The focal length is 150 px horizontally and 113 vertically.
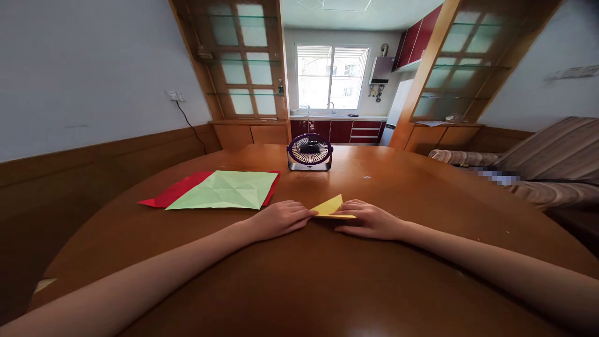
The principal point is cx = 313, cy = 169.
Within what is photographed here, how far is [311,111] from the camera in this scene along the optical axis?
336.5 cm

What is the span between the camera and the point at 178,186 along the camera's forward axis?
44.7 cm

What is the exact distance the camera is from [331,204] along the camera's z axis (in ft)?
1.221

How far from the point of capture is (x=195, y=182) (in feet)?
1.503

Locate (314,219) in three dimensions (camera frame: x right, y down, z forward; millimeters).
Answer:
(2, 147, 329)

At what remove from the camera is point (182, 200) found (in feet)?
1.220

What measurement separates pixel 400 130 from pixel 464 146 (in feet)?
3.187

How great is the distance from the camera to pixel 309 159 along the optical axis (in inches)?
21.19

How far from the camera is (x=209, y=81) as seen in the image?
5.257 feet

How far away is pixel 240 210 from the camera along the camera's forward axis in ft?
1.152

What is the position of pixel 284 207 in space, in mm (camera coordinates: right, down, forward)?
(-52, 90, 269)

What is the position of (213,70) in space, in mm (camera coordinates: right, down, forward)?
(-1034, -1369, 1544)

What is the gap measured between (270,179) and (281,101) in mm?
1613

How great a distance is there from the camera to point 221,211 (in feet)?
1.150
